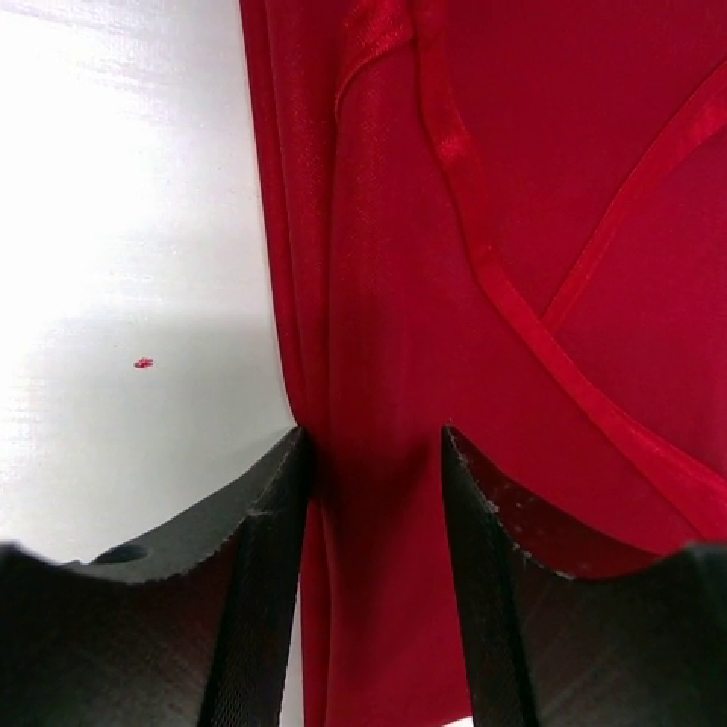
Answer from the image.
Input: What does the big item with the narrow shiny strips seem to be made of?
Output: Smooth woven fabric
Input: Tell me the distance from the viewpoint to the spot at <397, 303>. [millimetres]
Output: Approx. 149 millimeters.
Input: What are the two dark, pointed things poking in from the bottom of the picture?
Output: Gripper fingers
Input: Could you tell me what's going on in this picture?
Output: A close-up view shows a red piece of cloth with folded edges and narrow strips, lying on a pale, shiny surface. Two black gripper fingers reach in from the bottom, one on either side of a fold near the cloth's left edge. A tiny red speck sits on the bare surface to the left.
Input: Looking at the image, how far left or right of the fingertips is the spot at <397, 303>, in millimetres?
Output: 7 millimeters to the right.
